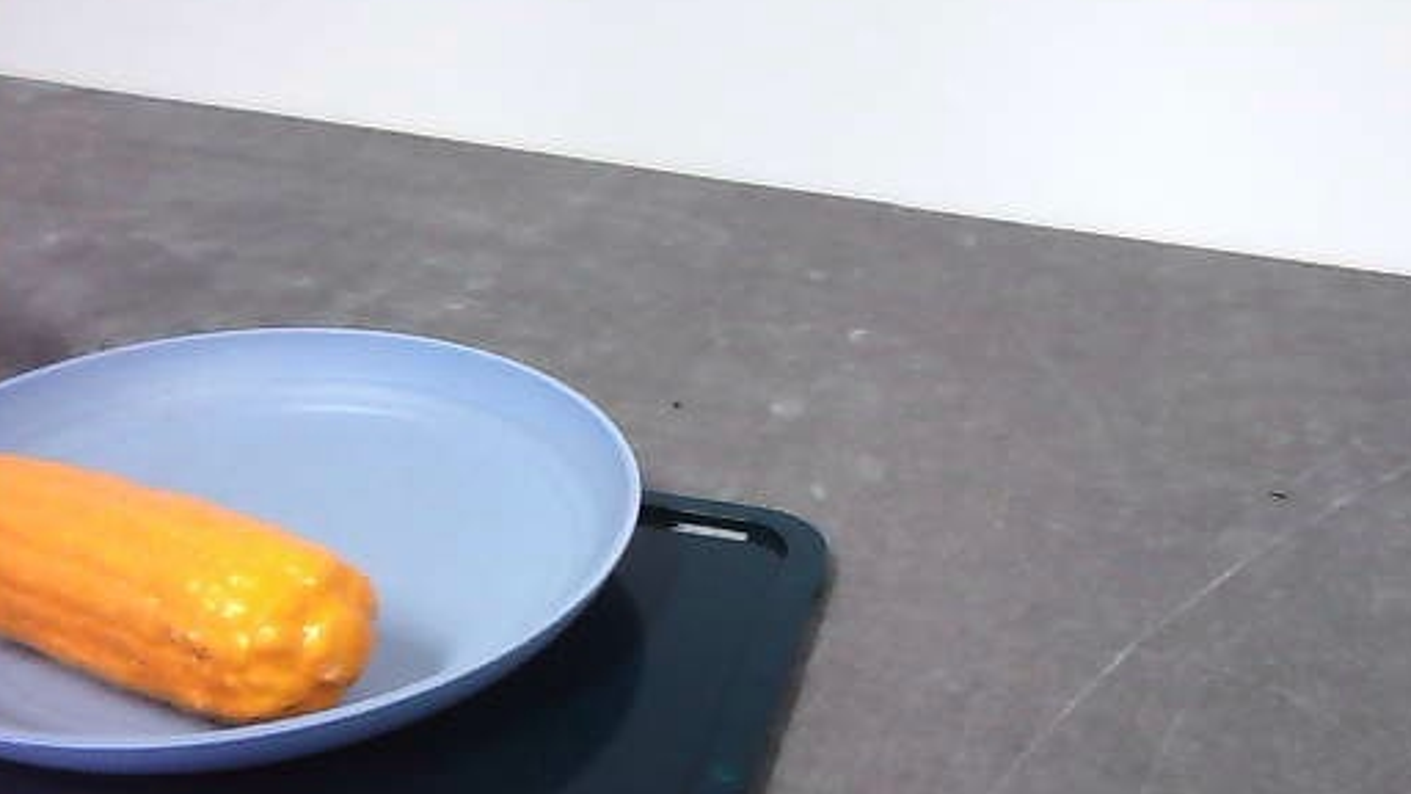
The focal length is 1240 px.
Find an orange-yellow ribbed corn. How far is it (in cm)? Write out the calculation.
Pixel: (172, 596)
Edges: (125, 684), (192, 500)
Span in the image = √((192 - 125)² + (684 - 500)²) = 196 px
Physical span ≈ 4.4 cm
Depth = focal length · physical span / span in the image = 1240 · 4.4 / 196 = 27.8 cm
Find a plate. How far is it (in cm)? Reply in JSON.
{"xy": [442, 464], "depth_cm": 39.7}
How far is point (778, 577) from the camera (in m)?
0.367
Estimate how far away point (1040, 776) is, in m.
0.312
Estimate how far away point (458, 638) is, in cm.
32.8
